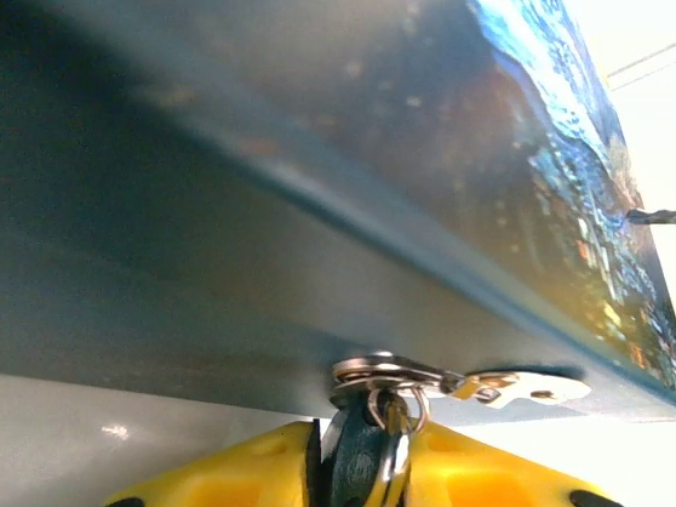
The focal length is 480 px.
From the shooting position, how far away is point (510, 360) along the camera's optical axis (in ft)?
0.201

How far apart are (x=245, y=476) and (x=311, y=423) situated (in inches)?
0.72

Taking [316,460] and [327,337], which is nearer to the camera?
[327,337]

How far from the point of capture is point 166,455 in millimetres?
87

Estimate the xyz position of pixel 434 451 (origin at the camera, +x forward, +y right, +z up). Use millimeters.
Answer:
(75, 16, -32)

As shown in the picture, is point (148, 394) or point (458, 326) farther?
point (148, 394)

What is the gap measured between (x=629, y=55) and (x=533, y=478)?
2.304ft

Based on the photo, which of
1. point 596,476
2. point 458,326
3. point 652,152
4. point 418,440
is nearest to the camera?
point 458,326

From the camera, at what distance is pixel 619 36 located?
57.6cm

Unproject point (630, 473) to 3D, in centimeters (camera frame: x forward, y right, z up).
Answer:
(32.0, 20.4, -15.3)

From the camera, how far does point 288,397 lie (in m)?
0.088

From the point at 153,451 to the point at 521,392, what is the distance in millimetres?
64

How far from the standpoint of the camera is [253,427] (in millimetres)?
102

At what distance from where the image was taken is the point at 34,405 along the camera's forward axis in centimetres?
7.4

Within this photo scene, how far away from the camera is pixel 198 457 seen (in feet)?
0.298

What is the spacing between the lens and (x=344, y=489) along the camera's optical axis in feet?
0.230

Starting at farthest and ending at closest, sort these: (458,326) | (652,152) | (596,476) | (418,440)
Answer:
(652,152) > (596,476) > (418,440) > (458,326)

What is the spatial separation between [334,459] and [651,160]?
66.0cm

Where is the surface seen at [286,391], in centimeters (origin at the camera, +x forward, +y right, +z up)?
(8.4, -0.9, -2.4)

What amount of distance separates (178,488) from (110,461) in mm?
21

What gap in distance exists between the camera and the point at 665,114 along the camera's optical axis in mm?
589
